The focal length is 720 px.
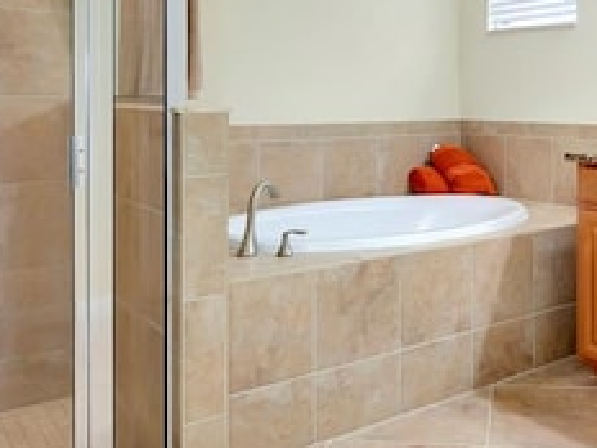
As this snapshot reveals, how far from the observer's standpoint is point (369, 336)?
8.01 ft

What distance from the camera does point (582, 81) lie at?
3.07 metres

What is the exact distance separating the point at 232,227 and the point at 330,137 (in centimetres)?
74

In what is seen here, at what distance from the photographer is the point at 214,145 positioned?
1.99 m

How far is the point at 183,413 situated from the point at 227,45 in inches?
65.5

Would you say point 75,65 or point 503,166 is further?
point 503,166

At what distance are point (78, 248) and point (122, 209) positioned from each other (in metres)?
0.15

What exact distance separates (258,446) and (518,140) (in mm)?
1952

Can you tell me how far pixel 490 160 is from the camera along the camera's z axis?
143 inches

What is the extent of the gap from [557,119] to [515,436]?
5.10ft

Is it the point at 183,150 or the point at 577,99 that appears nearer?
the point at 183,150

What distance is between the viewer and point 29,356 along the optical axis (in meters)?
2.50

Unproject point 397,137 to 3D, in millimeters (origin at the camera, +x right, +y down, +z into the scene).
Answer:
(515, -443, 3640)

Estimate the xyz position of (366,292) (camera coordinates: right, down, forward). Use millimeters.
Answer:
(237, 214, 2418)

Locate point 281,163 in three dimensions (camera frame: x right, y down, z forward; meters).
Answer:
(-0.06, -0.29, 3.36)

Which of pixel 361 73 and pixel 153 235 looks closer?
pixel 153 235

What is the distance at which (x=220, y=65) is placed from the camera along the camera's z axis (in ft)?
10.4

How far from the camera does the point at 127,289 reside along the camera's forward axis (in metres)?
2.05

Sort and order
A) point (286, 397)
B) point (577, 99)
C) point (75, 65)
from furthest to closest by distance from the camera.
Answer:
point (577, 99) > point (286, 397) > point (75, 65)

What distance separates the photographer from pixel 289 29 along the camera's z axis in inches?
130

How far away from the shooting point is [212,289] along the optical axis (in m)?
2.08

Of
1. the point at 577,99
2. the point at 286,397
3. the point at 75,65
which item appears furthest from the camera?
the point at 577,99

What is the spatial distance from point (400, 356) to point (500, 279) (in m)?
0.49
